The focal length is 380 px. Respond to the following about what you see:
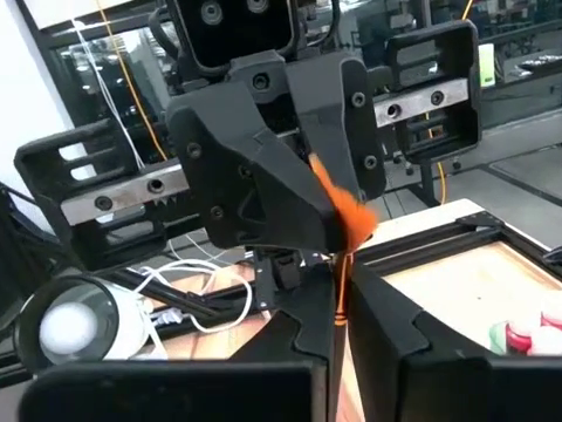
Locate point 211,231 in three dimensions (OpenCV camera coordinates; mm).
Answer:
(-26, 8, 148)

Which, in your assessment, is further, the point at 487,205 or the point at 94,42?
the point at 94,42

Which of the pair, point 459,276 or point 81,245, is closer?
point 81,245

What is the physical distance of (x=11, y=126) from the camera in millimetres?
3101

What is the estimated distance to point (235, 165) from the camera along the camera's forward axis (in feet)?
0.460

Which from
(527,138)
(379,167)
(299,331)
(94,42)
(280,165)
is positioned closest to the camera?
(299,331)

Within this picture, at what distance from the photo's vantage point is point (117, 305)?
1.540ft

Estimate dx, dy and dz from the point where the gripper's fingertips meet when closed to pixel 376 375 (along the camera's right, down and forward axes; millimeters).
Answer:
(0, 13, -37)

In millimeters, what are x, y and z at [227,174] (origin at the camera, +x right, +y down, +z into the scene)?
(-19, -13, 141)

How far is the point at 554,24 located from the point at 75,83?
14.219 ft

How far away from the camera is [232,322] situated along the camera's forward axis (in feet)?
2.032

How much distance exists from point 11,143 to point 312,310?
12.214ft

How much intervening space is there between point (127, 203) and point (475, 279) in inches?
21.49

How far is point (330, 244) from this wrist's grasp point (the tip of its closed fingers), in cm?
1.9

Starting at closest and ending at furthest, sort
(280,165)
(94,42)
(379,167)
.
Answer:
(280,165)
(379,167)
(94,42)

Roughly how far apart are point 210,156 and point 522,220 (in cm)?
248.3

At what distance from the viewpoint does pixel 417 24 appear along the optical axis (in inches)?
135.06

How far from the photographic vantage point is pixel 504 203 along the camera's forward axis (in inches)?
93.87

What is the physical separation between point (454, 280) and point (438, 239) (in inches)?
4.44

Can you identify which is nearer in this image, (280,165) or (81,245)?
(280,165)

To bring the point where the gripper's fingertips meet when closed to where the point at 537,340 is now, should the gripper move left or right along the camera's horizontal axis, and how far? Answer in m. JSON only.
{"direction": "right", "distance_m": 0.207}

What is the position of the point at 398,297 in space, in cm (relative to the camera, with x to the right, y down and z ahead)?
(2.5, 1.8, 7.9)

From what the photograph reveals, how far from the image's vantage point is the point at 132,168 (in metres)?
0.159

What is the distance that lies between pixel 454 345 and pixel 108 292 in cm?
48.3

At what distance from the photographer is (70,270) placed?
49.6 centimetres

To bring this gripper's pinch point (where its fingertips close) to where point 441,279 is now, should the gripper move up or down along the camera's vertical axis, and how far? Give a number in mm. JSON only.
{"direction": "down", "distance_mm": 89}

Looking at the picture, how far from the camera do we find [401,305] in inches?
2.96
